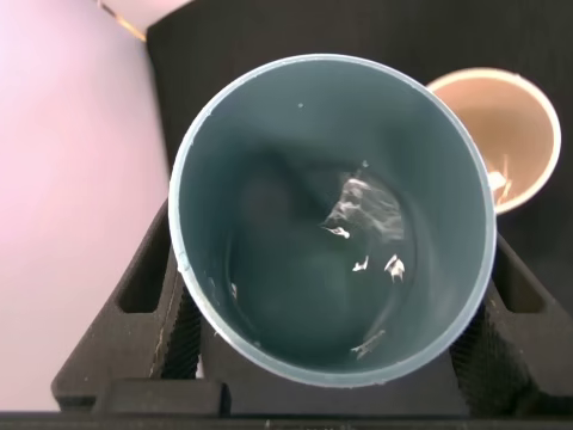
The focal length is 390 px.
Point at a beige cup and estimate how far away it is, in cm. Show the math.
Position in the image: (503, 108)
Edges: (474, 68), (540, 187)
Size in the image = √((540 − 474)² + (187 − 68)²) = 136 px
True size ≈ 7.2 cm
Distance = focal length × true size ÷ size in the image = 390 × 7.2 ÷ 136 = 20.6 cm
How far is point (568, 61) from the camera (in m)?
0.282
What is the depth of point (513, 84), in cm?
20.2
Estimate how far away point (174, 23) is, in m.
0.437
